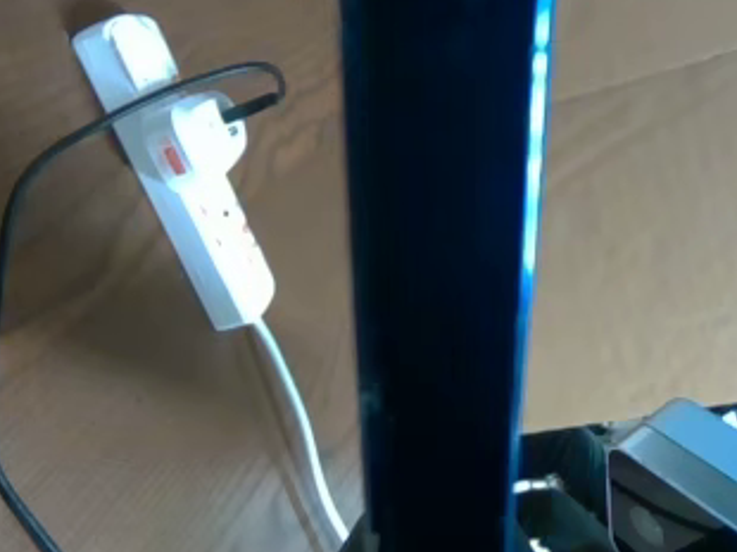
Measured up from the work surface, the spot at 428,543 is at 28.7 centimetres.
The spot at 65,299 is 0.0 centimetres above the work surface.
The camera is 31.1 centimetres above the work surface.
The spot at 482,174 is 30.0 centimetres above the work surface.
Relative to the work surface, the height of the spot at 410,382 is 29.1 centimetres.
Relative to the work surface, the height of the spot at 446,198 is 29.8 centimetres.
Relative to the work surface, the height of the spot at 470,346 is 29.6 centimetres.
